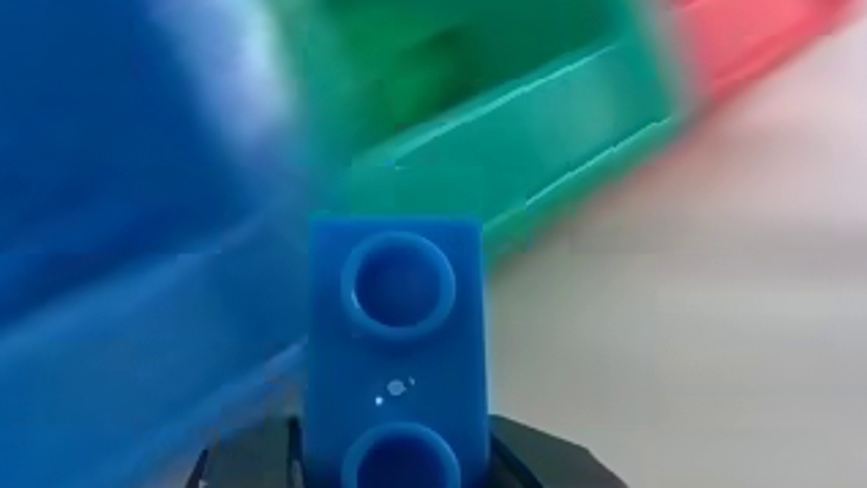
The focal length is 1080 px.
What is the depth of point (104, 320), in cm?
14.6
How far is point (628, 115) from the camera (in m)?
0.237
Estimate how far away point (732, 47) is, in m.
0.277
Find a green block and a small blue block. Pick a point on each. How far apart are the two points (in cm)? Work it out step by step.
Green block: pixel (462, 1), depth ≈ 26.9 cm
Small blue block: pixel (396, 404), depth ≈ 9.1 cm
Difference across the image ≈ 10.3 cm
Depth difference = 26.9 - 9.1 = 17.8 cm
Distance = √(difference across the image² + depth difference²) = √(10.3² + 17.8²) = 20.6 cm
